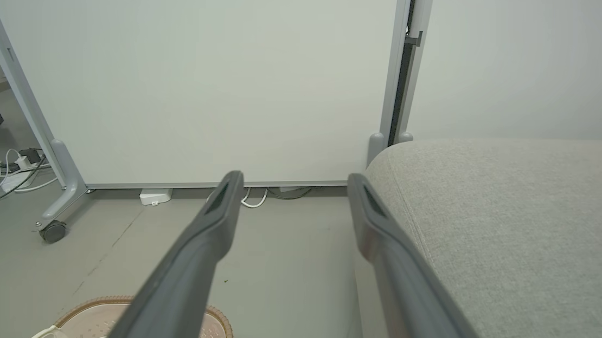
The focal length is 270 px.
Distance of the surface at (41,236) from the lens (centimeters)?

70.7

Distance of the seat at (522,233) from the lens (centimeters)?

25.4

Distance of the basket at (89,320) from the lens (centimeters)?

41.6

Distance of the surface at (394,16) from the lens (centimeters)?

58.8

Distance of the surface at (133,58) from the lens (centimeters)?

63.6

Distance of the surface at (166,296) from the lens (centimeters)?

6.0

